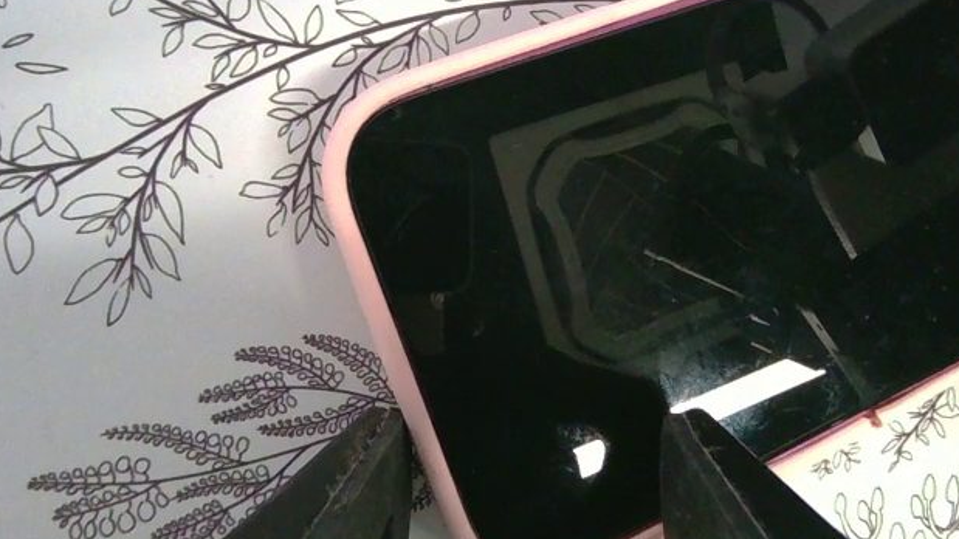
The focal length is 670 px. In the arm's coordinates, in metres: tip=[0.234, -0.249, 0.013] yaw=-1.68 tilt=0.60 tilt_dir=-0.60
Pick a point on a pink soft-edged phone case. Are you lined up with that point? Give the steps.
Pink soft-edged phone case: at (369, 102)
Going straight down, the gripper lands at: (537, 445)
Gap right in the image ≈ -0.023 m
Gap up in the image ≈ 0.048 m
Image right, in the arm's axes = (cos(yaw), sin(yaw)) = (cos(-1.68), sin(-1.68)) = (-0.109, -0.994)
Image up, in the arm's axes = (-sin(yaw), cos(yaw)) = (0.994, -0.109)
Move = gap right × image right + gap up × image up = -0.023 × (-0.109, -0.994) + 0.048 × (0.994, -0.109) = (0.050, 0.018) m
Target = tip + move = (0.234, -0.249) + (0.050, 0.018) = (0.284, -0.231) m
Length of the move = √(0.050² + 0.018²) = 0.053 m
Lined up (within 0.02 m)? 0.053 ≥ 0.02, so no
